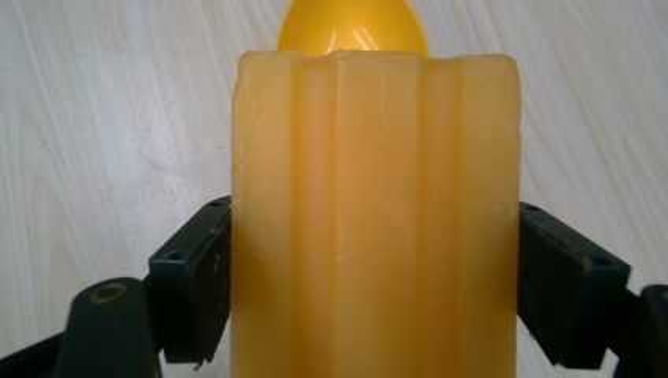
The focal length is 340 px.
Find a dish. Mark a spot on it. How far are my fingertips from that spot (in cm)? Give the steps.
Where the fingertips would meet: at (360, 208), depth ≈ 11.2 cm
Dish: at (352, 27), depth ≈ 17.1 cm
Forward = object depth - fingertip depth = 17.1 - 11.2 = 5.9 cm
Right of the fingertips ≈ 0.1 cm
Down from the fingertips ≈ -8.7 cm
Distance = √(forward² + right² + down²) = √(5.9² + 0.1² + (-8.7)²) = 10.5 cm
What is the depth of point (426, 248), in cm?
7.7
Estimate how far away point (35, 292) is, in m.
0.192
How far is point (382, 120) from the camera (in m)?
0.076
